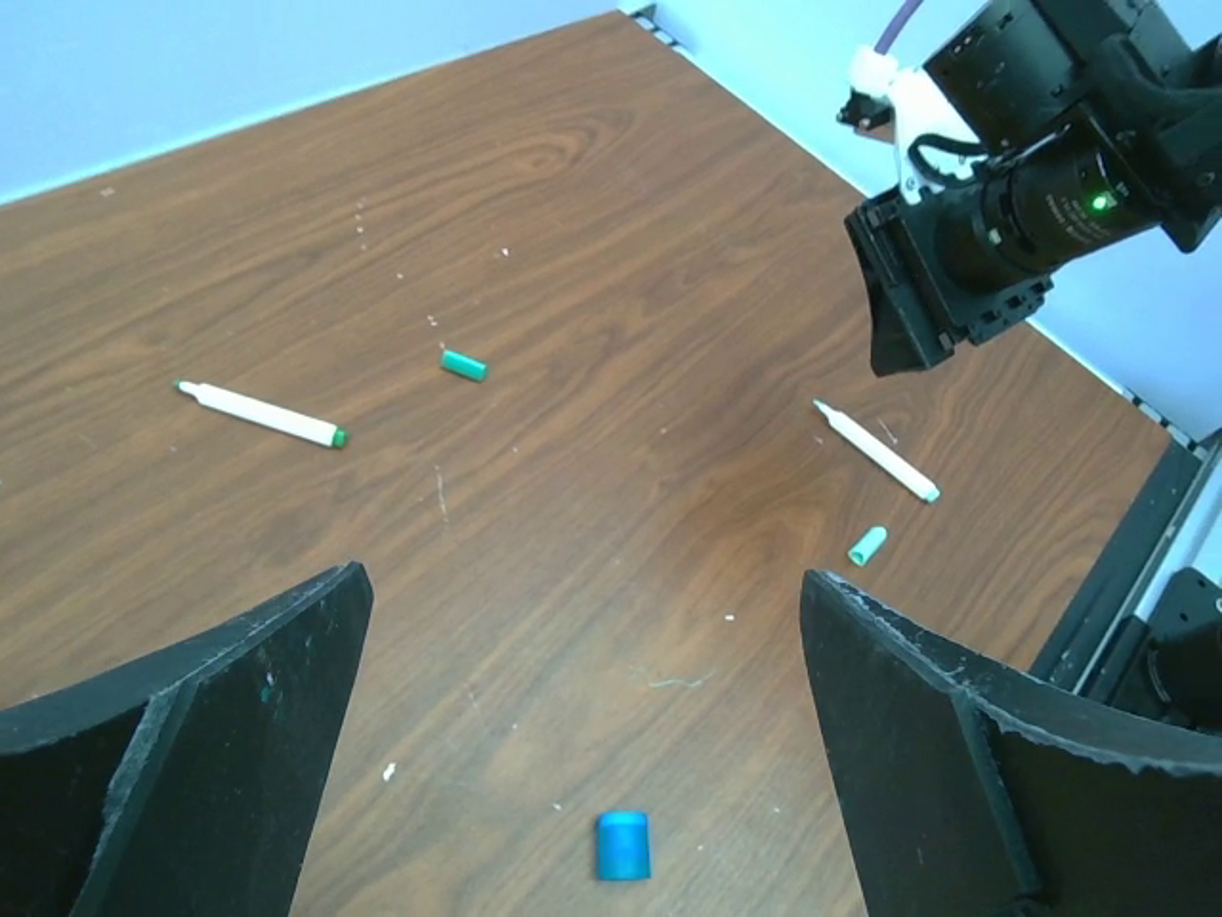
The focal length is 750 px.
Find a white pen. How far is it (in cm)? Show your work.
Pixel: (884, 457)
Edges: (814, 401), (936, 497)
Span in the image = √((936 − 814)² + (497 − 401)²) = 155 px
Physical span ≈ 11.2 cm
Distance = focal length × physical span / span in the image = 750 × 11.2 / 155 = 54.2 cm
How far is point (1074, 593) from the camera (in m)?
0.53
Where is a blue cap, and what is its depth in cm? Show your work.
Pixel: (625, 860)
Edges: (596, 846), (650, 846)
Span in the image = 650 − 596 = 54 px
Physical span ≈ 2.7 cm
Distance = focal length × physical span / span in the image = 750 × 2.7 / 54 = 37.5 cm
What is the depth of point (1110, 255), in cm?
66.2
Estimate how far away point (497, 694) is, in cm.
40.8
